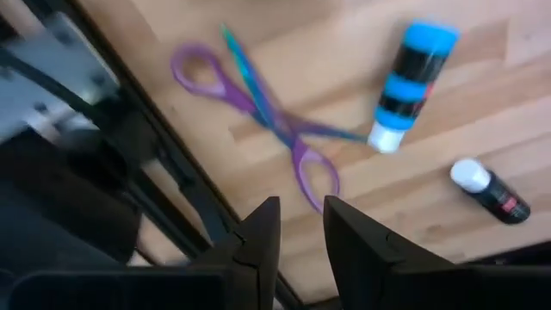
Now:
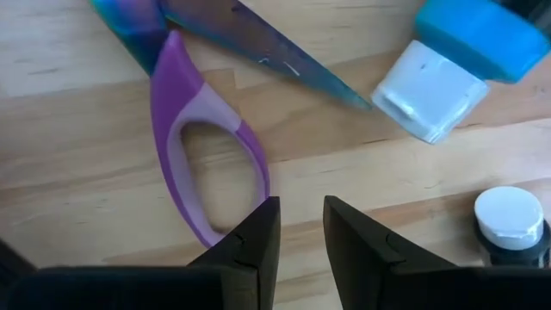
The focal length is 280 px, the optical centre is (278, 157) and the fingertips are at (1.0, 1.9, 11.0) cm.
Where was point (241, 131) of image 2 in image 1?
[323, 160]
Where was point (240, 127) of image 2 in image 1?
[322, 159]
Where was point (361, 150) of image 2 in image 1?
[371, 158]
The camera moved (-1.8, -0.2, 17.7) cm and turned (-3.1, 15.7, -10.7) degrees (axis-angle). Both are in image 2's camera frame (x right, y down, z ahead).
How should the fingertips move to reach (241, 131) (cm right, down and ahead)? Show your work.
Match in image 1: (323, 160)
Lens distortion: small
Corrected for the turn = (323, 160) rotated by (3.1, -15.7, 10.7) degrees = (246, 146)
Parallax in y = 146 − 131 = 15 px
Pixels from centre = 146 − 157 = -11 px
Depth = (focal length × move down − pixels from centre × move ahead) ÷ parallax = (280 × (-0.2) − (-11) × 17.7) ÷ 15 = (-56 − (-194.7)) ÷ 15 = 138.7 ÷ 15 = 9.2 cm
Right of the camera = (x − centre x) × depth ÷ focal length = (241 − 278) × 9.2 ÷ 280 = -1.2 cm
Down from the camera = (y − centre y) × depth ÷ focal length = (131 − 157) × 9.2 ÷ 280 = -0.9 cm
Offset = (right, down, depth) − fingertips = (-1.2, -0.9, 9.2) − (1.0, 1.9, 11.0) = (-2.2, -2.8, -1.8) cm
Would closing now pinch that exact spot? no
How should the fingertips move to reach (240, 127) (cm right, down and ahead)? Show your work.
Match in image 1: (322, 159)
Lens distortion: small, but the parallax is too slight for a reliable depth
Depth ≈ 9.8 cm
Right of the camera = (x − centre x) × depth ÷ focal length = (240 − 278) × 9.8 ÷ 280 = -1.3 cm
Down from the camera = (y − centre y) × depth ÷ focal length = (127 − 157) × 9.8 ÷ 280 = -1.1 cm
Offset = (right, down, depth) − fingertips = (-1.3, -1.1, 9.8) − (1.0, 1.9, 11.0) = (-2.3, -3.0, -1.2) cm
Would closing now pinch that exact spot? no
